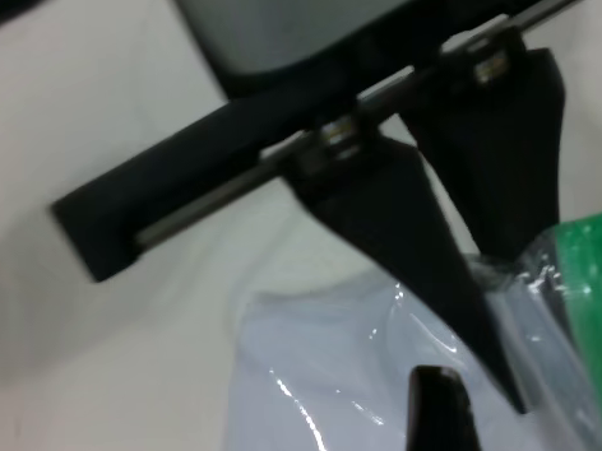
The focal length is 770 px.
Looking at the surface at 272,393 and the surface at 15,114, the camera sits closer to the surface at 272,393.
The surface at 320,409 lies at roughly 30.7 centimeters from the camera.
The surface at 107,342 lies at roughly 38.2 centimeters from the camera.
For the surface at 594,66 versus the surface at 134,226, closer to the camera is the surface at 134,226.
